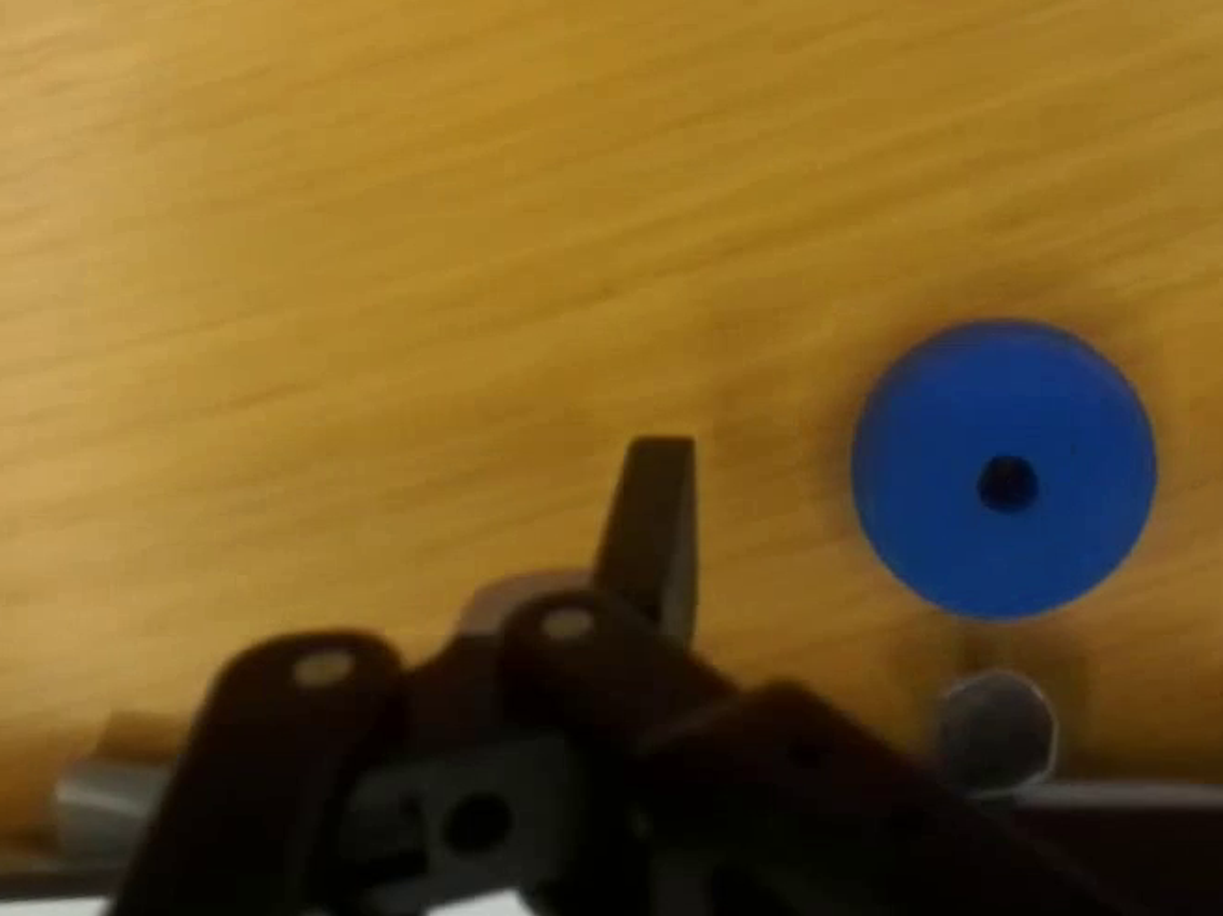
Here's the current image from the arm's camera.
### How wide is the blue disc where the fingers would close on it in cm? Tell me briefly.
The breadth of the blue disc is about 3.8 cm.

